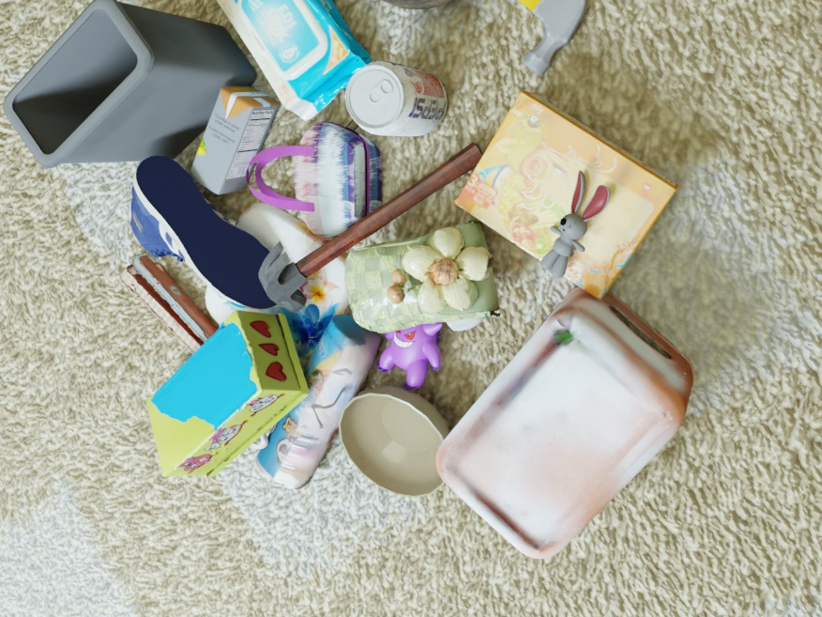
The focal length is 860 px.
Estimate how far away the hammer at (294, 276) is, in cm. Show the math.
Edge pixels: (274, 303), (472, 144)
Actual span across the line of sight: about 29.5 cm
Span in the image = sqrt((472 - 274)^2 + (303 - 144)^2) = 254 px
Distance from the camera = focal length * actual span / span in the image = 860 * 29.5 / 254 = 99.9 cm
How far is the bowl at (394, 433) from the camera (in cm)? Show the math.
Edge pixels: (339, 430), (449, 430)
Actual span across the line of sight: about 13.5 cm
Span in the image = 449 - 339 = 110 px
Distance from the camera = focal length * actual span / span in the image = 860 * 13.5 / 110 = 105.5 cm
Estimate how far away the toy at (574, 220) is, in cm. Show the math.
Edge pixels: (601, 185), (554, 277)
Actual span across the line of sight: about 10.7 cm
Span in the image = sqrt((601 - 554)^2 + (277 - 185)^2) = 103 px
Distance from the camera = focal length * actual span / span in the image = 860 * 10.7 / 103 = 89.3 cm
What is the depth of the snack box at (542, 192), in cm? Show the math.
Edge pixels: (489, 143), (641, 242)
Actual span across the line of sight: about 20.0 cm
Span in the image = sqrt((641 - 489)^2 + (242 - 143)^2) = 181 px
Distance from the camera = focal length * actual span / span in the image = 860 * 20.0 / 181 = 95.0 cm
